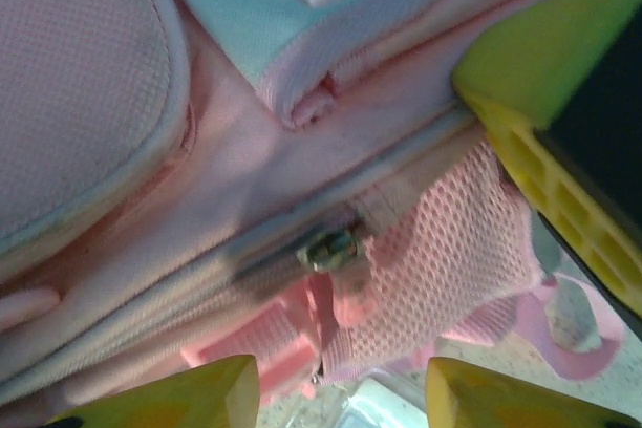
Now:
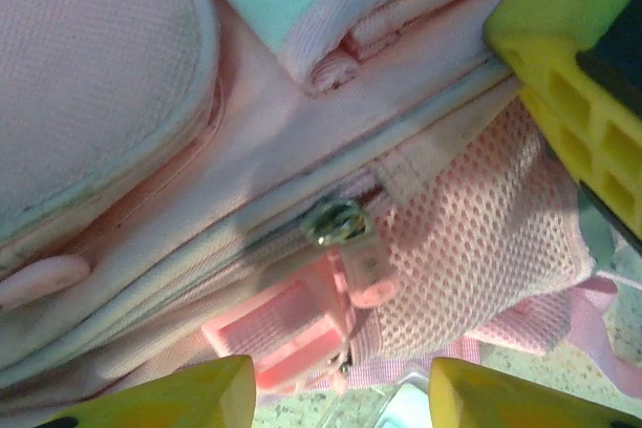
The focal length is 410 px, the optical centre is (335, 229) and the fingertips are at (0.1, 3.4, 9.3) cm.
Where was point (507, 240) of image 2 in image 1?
[468, 258]
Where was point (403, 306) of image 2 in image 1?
[373, 321]
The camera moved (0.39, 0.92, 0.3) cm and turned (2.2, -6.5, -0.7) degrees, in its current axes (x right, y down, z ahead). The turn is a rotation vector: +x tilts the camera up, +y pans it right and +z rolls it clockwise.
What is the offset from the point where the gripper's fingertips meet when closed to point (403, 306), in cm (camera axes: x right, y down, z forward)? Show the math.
Same point in image 1: (373, 321)
Lens distortion: small
Corrected for the turn = (373, 321) rotated by (-2.2, 6.5, 0.7) degrees = (420, 340)
Shift in y = 340 − 306 = 34 px
Pixels from centre = 340 − 229 = 111 px
Depth = (focal length × move down − pixels from centre × move ahead) ÷ shift = (410 × 0.92 − 111 × 0.3) ÷ 34 = (377.2 − 33.3) ÷ 34 = 343.9 ÷ 34 = 10.1 cm
Right of the camera = (x − centre x) × depth ÷ focal length = (403 − 335) × 10.1 ÷ 410 = 1.7 cm
Down from the camera = (y − centre y) × depth ÷ focal length = (306 − 229) × 10.1 ÷ 410 = 1.9 cm
Offset = (right, down, depth) − fingertips = (1.7, 1.9, 10.1) − (0.1, 3.4, 9.3) = (1.6, -1.5, 0.8) cm
If I closed now, would that point be between the fingertips? maybe
